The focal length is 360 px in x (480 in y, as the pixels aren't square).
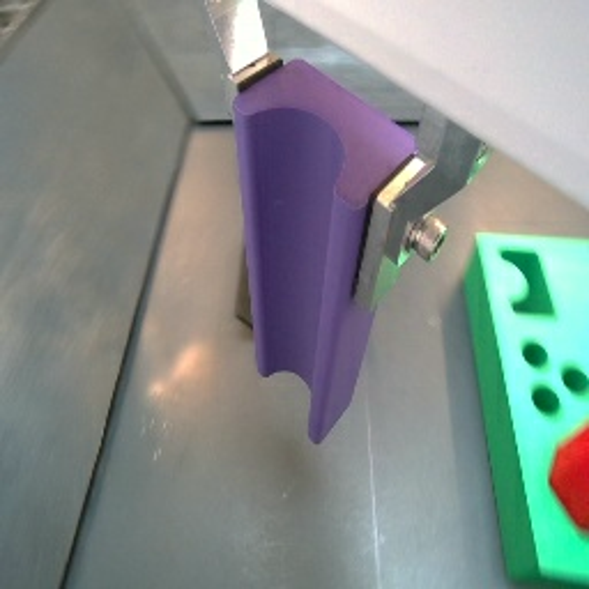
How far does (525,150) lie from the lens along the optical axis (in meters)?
0.065

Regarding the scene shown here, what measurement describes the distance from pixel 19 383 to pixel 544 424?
429mm

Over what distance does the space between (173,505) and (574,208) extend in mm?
528

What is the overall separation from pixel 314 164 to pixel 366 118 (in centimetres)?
2.6

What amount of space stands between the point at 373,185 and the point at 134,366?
331 millimetres

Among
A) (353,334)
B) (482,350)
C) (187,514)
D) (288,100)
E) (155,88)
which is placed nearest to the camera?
(288,100)

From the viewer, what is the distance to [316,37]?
53.4 cm

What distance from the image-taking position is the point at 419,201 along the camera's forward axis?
0.106m

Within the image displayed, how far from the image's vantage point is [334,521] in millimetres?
301

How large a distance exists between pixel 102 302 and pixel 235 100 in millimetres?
302

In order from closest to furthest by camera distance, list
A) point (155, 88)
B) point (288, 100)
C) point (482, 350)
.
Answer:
point (288, 100) → point (482, 350) → point (155, 88)

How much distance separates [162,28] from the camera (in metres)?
0.554

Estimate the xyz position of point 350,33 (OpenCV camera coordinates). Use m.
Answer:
(0.014, -0.045, 0.082)

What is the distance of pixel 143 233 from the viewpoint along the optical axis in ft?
1.436

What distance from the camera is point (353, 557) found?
0.288 m

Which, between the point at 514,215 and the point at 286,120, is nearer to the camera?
the point at 286,120

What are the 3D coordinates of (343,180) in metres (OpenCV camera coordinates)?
(0.019, -0.029, 0.121)

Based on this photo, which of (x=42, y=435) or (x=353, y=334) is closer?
(x=353, y=334)

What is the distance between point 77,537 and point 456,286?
1.364 ft

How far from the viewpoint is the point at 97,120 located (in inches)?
17.49

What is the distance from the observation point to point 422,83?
0.075 metres

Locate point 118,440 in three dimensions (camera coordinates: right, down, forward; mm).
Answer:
(-161, 103, 341)
